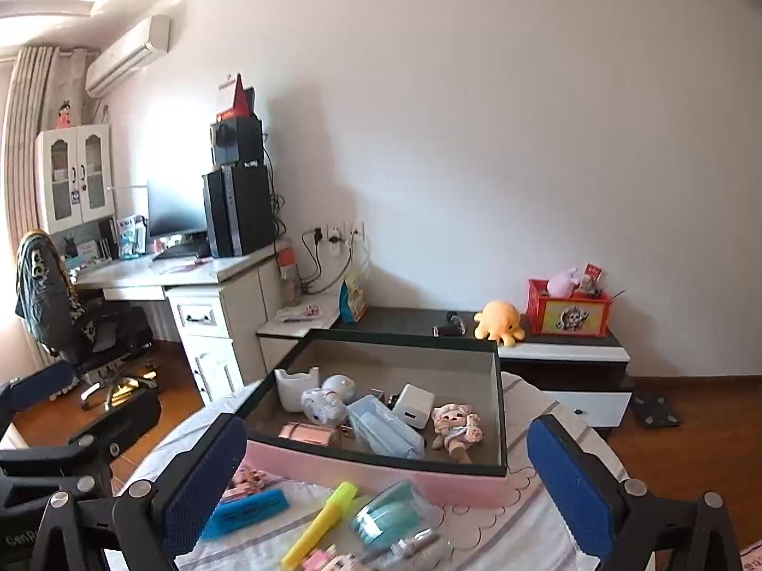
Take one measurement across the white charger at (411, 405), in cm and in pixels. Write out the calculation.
Physical span ≈ 4.1 cm
Opposite edges: (397, 399), (430, 413)
Apparent span = √((430 − 397)² + (413 − 399)²) = 36 px
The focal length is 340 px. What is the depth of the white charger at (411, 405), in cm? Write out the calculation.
Distance from the camera = focal length × physical span ÷ apparent span = 340 × 4.1 ÷ 36 = 38.7 cm
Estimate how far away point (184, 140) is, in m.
1.438
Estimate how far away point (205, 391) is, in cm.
132.4
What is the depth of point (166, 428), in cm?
135.2
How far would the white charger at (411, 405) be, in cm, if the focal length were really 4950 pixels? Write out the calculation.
Distance from the camera = focal length × physical span ÷ apparent span = 4950 × 4.1 ÷ 36 = 563.8 cm
